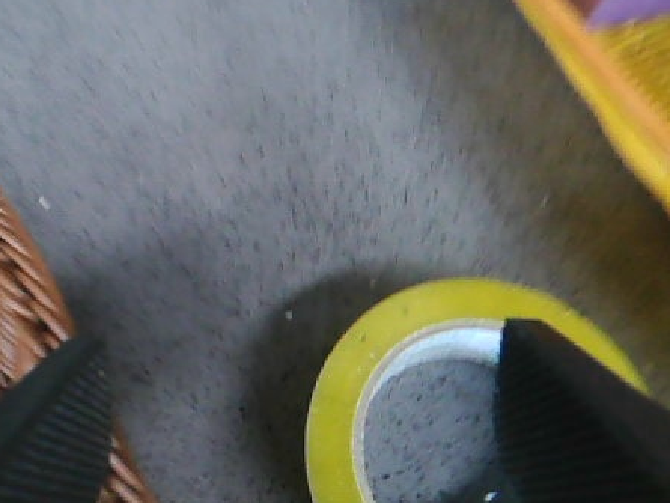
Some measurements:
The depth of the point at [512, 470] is 4 inches.
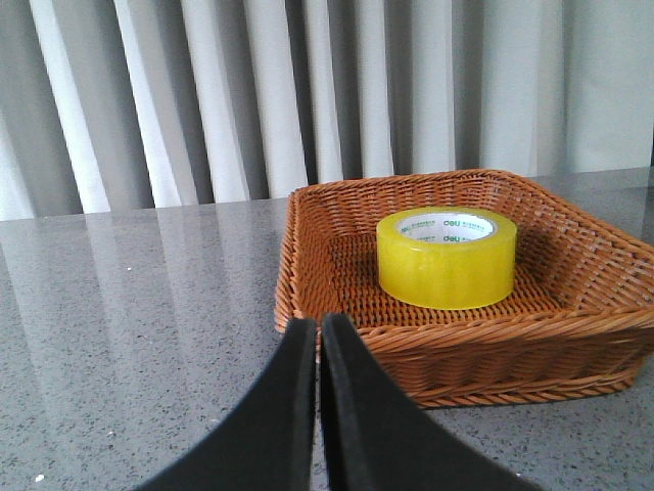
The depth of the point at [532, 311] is 15 inches.
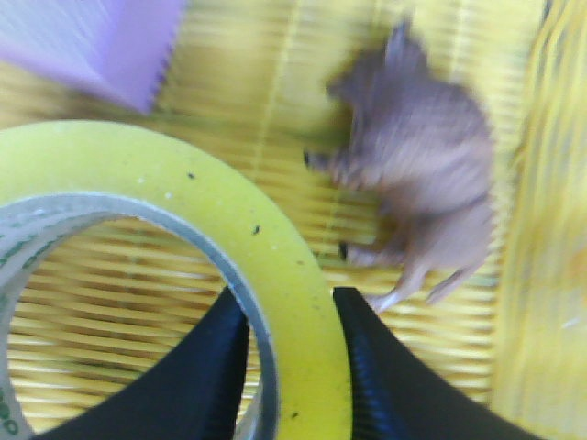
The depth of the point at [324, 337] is 3 inches.
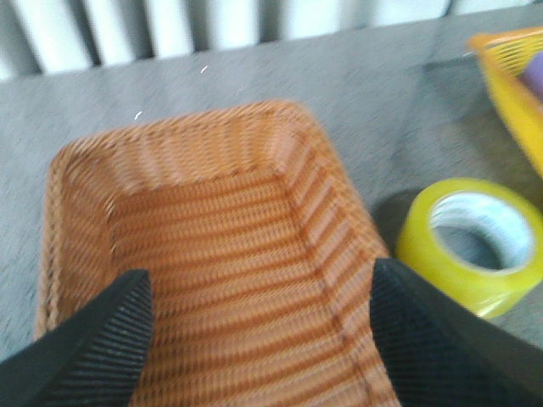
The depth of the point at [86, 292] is 12 inches.
